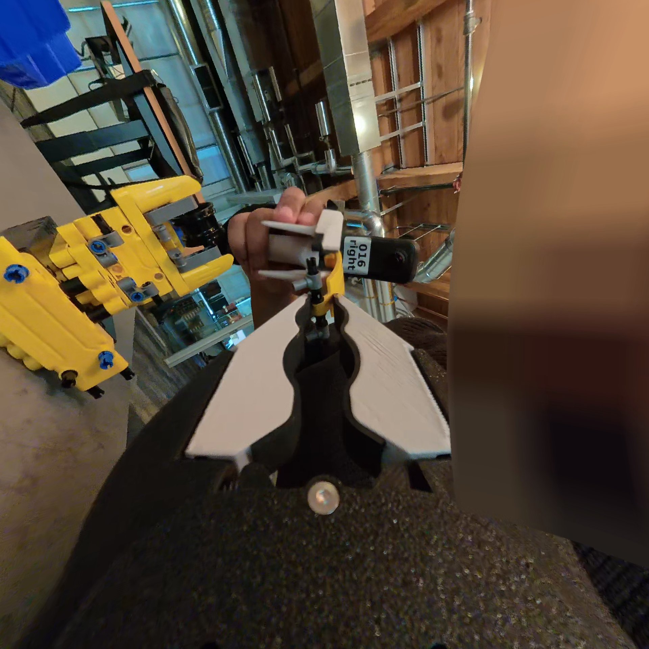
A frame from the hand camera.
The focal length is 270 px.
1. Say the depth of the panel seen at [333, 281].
roughly 6.0in
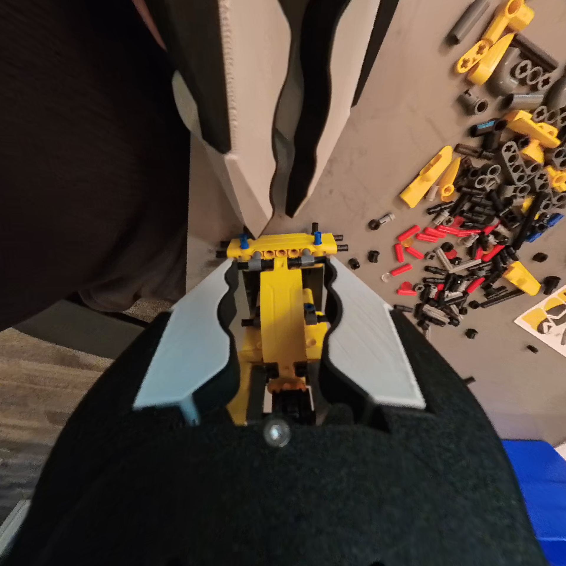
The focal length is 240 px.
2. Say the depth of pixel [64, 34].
roughly 3.8in
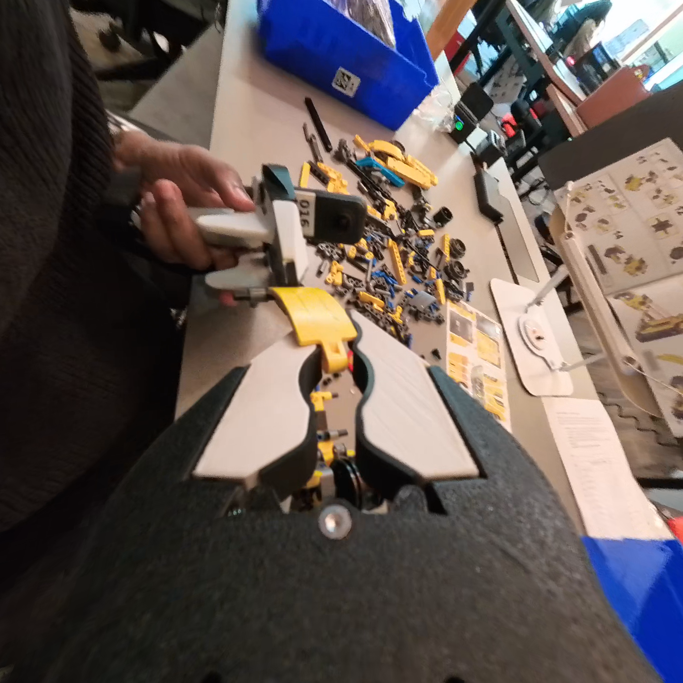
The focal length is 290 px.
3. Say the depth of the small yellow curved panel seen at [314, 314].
roughly 4.7in
